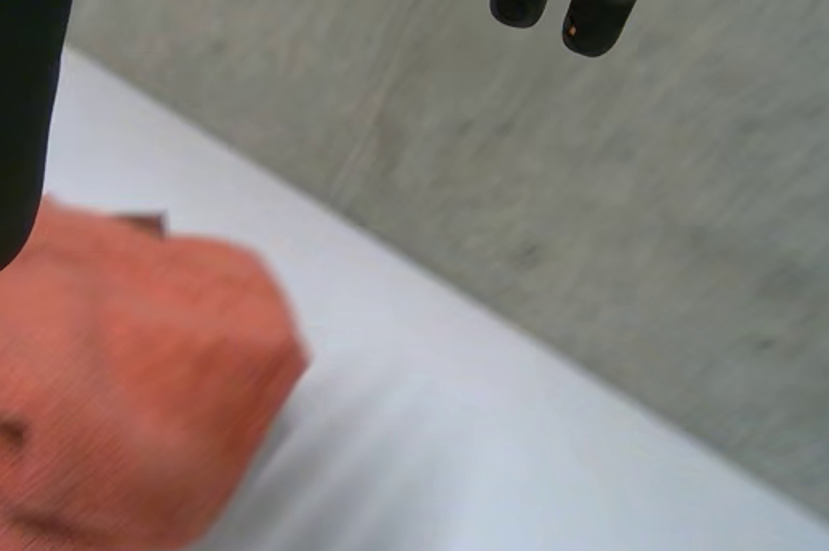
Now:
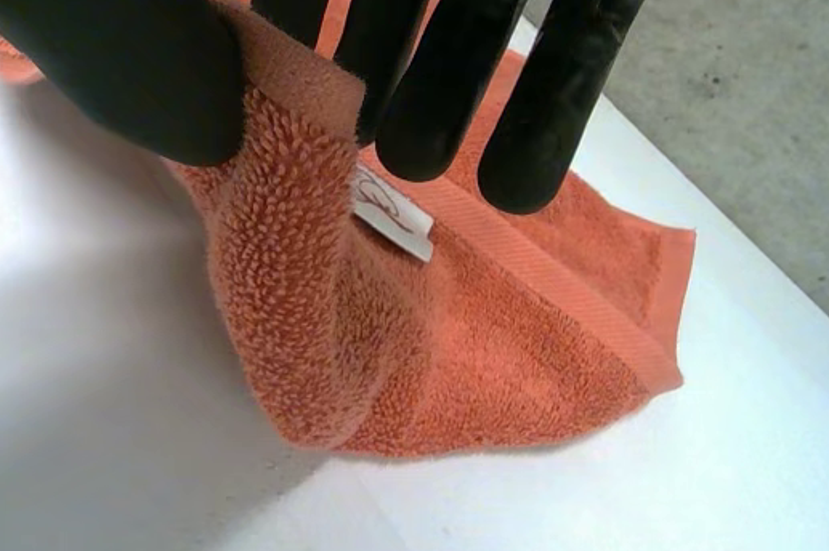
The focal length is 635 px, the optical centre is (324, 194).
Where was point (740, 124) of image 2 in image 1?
[566, 283]
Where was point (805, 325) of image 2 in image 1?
[690, 474]
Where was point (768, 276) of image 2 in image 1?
[642, 428]
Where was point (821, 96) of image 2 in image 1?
[623, 246]
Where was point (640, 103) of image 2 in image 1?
[476, 281]
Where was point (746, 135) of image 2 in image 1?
[575, 292]
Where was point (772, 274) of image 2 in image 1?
[644, 424]
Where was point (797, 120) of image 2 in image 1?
[612, 271]
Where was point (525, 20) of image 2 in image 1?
[350, 225]
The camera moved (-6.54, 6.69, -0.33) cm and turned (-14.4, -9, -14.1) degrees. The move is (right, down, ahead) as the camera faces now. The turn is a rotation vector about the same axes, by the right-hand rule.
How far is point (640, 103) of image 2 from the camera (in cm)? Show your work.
In image 1: (476, 281)
Lens distortion: small
Corrected for the turn = (476, 281) rotated by (14.4, 9, 14.1) degrees = (576, 171)
Disparity in y = 171 - 103 = 68 px
Pixels from centre = 171 - 194 = -23 px
Depth = (focal length * move down - pixels from centre * move ahead) / disparity = (635 * 6.69 - (-23) * (-0.33)) / 68 = (4248.15 - 7.59) / 68 = 4240.56 / 68 = 62.4 cm
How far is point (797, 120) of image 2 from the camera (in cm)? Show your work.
In image 1: (612, 271)
Lens distortion: small
Corrected for the turn = (612, 271) rotated by (14.4, 9, 14.1) degrees = (727, 198)
Disparity in y = 198 - 120 = 78 px
Pixels from centre = 198 - 194 = 4 px
Depth = (focal length * move down - pixels from centre * move ahead) / disparity = (635 * 6.69 - 4 * (-0.33)) / 78 = (4248.15 - (-1.32)) / 78 = 4249.47 / 78 = 54.5 cm
